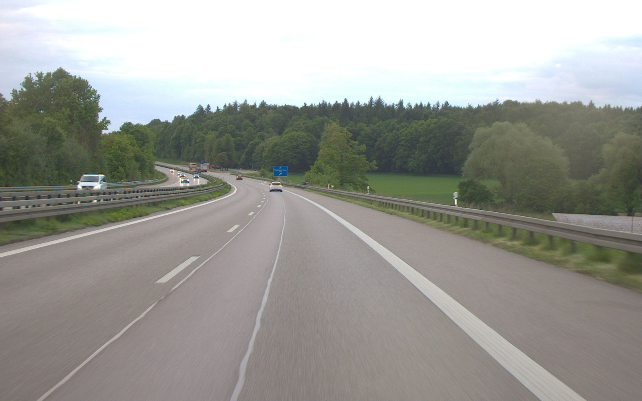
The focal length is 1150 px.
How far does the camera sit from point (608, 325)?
12.1 meters

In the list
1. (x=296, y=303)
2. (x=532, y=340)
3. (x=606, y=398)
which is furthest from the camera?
(x=296, y=303)

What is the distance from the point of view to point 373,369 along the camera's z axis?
9211 millimetres

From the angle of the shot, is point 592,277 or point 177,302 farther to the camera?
point 592,277

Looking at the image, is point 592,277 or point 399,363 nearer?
point 399,363

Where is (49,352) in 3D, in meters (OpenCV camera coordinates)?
(-2.34, 1.34, 9.92)

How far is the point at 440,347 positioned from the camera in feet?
34.4

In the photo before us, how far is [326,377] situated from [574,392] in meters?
1.87

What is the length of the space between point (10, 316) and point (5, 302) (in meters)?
1.42

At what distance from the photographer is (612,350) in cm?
1028

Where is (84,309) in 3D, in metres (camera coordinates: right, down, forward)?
(-2.69, 1.29, 13.18)

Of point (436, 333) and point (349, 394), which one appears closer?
point (349, 394)

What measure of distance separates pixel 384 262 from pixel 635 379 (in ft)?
39.9

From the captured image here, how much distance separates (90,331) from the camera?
37.2ft

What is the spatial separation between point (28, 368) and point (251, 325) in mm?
3264

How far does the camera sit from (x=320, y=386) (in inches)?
329

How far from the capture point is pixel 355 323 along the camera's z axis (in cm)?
1207

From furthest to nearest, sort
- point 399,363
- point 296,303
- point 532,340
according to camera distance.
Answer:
point 296,303 → point 532,340 → point 399,363

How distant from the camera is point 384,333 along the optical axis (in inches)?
446

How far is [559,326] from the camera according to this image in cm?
1204

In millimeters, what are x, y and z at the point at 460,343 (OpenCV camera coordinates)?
(1309, 1348, 10563)

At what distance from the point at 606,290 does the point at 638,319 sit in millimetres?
3402

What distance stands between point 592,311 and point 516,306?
0.92 metres
